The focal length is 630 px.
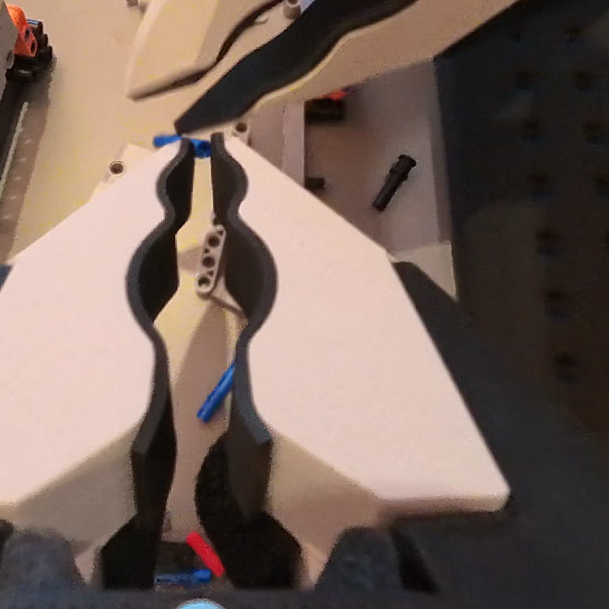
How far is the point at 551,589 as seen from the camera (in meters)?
0.065

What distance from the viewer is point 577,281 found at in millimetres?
237

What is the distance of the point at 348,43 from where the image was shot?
0.134m

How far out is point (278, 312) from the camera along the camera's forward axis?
8.8 cm

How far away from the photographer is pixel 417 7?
5.16 inches

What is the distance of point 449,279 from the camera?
251 mm

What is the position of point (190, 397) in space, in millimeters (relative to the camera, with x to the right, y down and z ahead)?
(-43, 32, 229)

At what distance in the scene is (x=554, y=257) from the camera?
23.8 cm

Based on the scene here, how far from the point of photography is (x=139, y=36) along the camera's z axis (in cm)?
13.2

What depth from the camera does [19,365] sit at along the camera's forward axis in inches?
2.97
